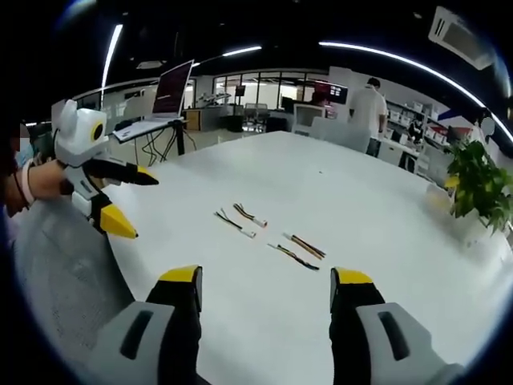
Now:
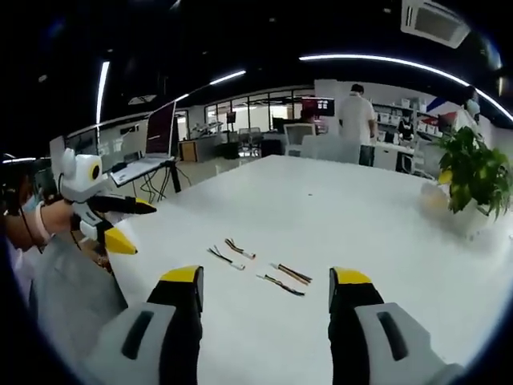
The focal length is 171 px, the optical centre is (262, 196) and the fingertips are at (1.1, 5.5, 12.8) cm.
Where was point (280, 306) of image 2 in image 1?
[291, 278]
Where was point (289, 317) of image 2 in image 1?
[303, 291]
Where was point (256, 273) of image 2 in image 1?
[268, 242]
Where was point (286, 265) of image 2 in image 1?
[299, 237]
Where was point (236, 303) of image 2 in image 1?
[245, 273]
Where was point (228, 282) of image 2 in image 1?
[237, 249]
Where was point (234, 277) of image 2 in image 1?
[243, 243]
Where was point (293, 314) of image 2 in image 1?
[305, 287]
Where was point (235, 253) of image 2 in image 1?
[245, 219]
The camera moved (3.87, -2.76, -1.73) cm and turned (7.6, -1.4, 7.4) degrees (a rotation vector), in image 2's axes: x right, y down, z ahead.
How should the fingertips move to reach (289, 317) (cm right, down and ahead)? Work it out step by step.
Match in image 1: (303, 291)
Lens distortion: noticeable, but triangulation still works here
With the camera's turn undone = (303, 291) rotated by (-7.6, 1.4, -7.4) degrees = (326, 317)
Shift in x = 326 - 289 = 37 px
Pixels from centre = 326 - 262 = 64 px
Depth = (focal length * move right - pixels from centre * move ahead) / shift = (171 * 3.87 - 64 * (-1.73)) / 37 = (661.77 - (-110.72)) / 37 = 772.49 / 37 = 20.9 cm
Right of the camera: about 4.2 cm
Down from the camera: about 18.4 cm
Offset = (right, down, depth) - fingertips = (4.2, 18.4, 20.9) - (1.1, 5.5, 12.8) = (3.1, 12.9, 8.1) cm
Would the fingertips close on that exact spot? no
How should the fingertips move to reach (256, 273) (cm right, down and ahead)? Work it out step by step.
Match in image 1: (268, 242)
Lens distortion: small
With the camera's turn undone = (268, 242) rotated by (-7.6, 1.4, -7.4) degrees = (280, 266)
Shift in x = 280 - 256 = 24 px
Pixels from centre = 280 - 262 = 18 px
Depth = (focal length * move right - pixels from centre * move ahead) / shift = (171 * 3.87 - 18 * (-1.73)) / 24 = (661.77 - (-31.14)) / 24 = 692.91 / 24 = 28.9 cm
Right of the camera: about -1.0 cm
Down from the camera: about 14.2 cm
Offset = (right, down, depth) - fingertips = (-1.0, 14.2, 28.9) - (1.1, 5.5, 12.8) = (-2.1, 8.7, 16.1) cm
Would the fingertips close on that exact spot? no
